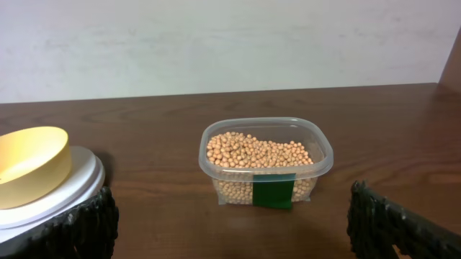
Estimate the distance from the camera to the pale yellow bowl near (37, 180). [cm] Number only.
25.8
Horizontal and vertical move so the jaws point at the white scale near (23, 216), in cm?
left by 23.3; down by 12.9
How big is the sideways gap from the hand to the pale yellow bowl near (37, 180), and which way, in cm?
left by 21.4
